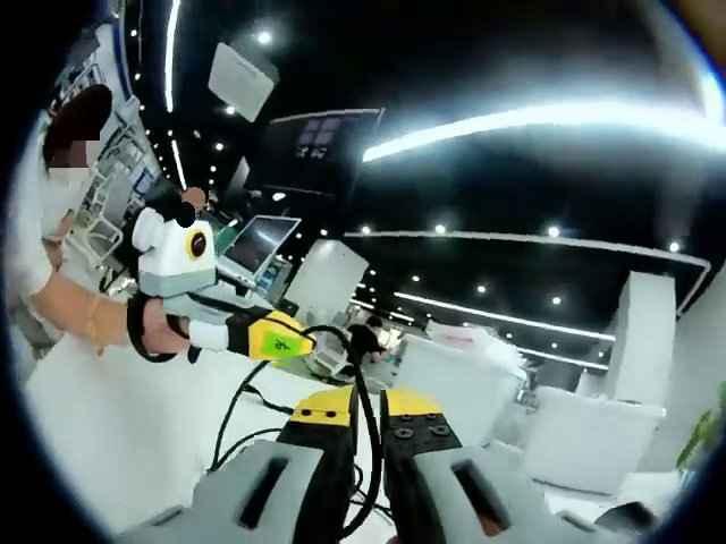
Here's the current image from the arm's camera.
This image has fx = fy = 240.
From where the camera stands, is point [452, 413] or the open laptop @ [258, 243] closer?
Point [452, 413] is nearer.

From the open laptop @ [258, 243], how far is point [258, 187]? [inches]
~12.0 in

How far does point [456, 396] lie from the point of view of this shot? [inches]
Its depth is about 24.2 in.

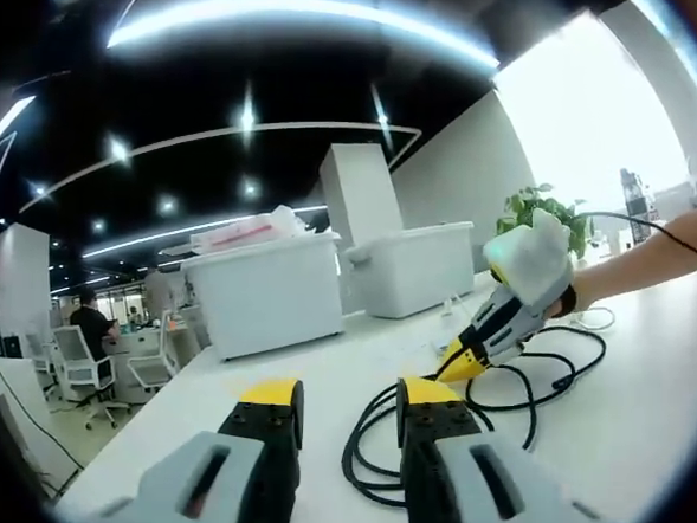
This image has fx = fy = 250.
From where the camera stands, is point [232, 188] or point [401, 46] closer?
Point [401, 46] is nearer.

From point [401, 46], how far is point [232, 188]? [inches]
~137.7 in

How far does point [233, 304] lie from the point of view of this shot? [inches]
Its depth is about 22.6 in.

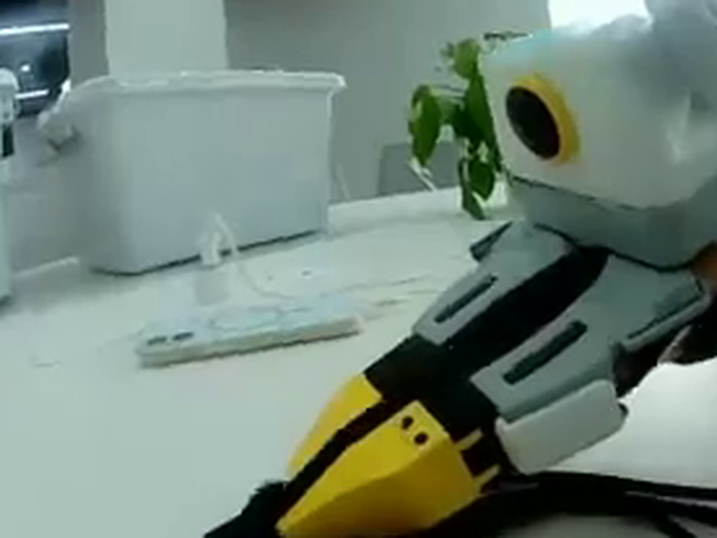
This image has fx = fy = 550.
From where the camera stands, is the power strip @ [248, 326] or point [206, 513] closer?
Point [206, 513] is nearer.

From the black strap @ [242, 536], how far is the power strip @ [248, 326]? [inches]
~8.2 in

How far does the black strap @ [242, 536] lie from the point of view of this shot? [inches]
Its depth is about 6.1 in.

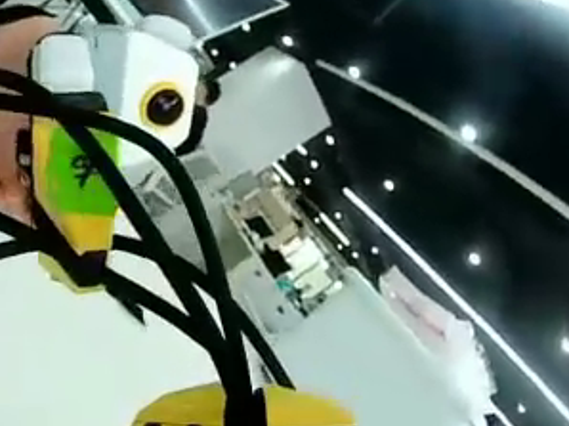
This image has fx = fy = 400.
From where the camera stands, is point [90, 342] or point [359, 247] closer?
Point [90, 342] is nearer.

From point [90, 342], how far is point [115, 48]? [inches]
~9.0 in

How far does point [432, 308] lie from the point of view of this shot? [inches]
Its depth is about 29.1 in.

